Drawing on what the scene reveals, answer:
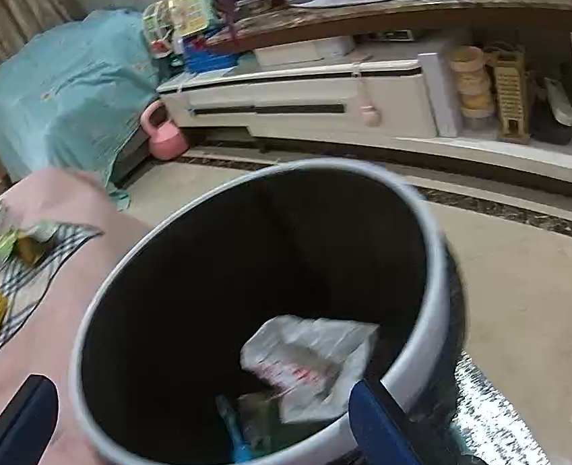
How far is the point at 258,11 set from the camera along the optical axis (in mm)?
1305

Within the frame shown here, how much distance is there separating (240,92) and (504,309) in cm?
102.3

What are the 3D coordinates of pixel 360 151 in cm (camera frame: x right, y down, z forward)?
(22.3, -23.6, 120.1)

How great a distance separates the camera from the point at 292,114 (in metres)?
1.237

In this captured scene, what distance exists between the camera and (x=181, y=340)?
0.901ft

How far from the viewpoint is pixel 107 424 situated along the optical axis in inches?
6.70

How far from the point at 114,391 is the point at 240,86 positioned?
4.034ft

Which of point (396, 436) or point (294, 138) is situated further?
point (294, 138)

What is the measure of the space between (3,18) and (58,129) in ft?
4.095

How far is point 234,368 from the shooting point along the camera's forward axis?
301 mm

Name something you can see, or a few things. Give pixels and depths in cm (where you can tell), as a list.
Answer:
- blue wrapper [238,445]
- crumpled white plastic bag [308,353]
- TV stand [326,100]: 110.6 cm

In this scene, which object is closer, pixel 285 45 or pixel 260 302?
pixel 260 302

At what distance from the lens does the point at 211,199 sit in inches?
11.01

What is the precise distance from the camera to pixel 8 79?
5.598 ft

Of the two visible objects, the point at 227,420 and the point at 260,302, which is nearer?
the point at 227,420

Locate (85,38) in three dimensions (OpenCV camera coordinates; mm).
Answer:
(-880, -935, 1620)

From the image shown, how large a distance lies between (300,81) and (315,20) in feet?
0.639

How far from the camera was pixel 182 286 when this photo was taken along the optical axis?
0.919ft
